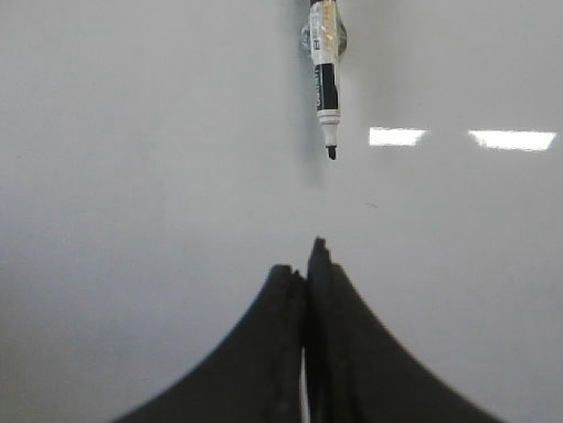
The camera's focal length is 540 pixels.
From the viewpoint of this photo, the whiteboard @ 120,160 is 36 centimetres away.
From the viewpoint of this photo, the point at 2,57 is 37 centimetres away.
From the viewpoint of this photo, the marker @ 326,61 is 32 centimetres away.
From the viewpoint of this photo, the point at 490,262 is 34 centimetres away.
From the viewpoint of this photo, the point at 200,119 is 36 centimetres away.
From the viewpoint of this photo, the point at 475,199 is 34 centimetres away.
